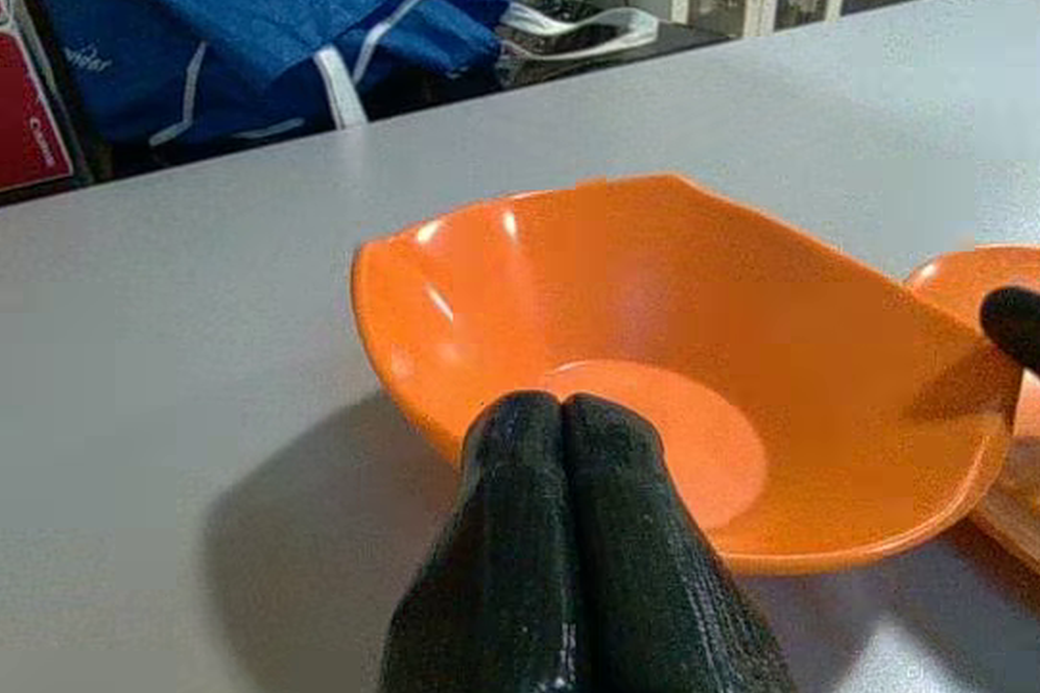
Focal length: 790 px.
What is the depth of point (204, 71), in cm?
56.6
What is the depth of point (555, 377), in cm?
30.9
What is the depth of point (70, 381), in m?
0.34
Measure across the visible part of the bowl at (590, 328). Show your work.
Real size ≈ 20.0 cm
Edges: (367, 243), (991, 481)
Size in the image = √((991 - 367)² + (481 - 243)²) = 668 px
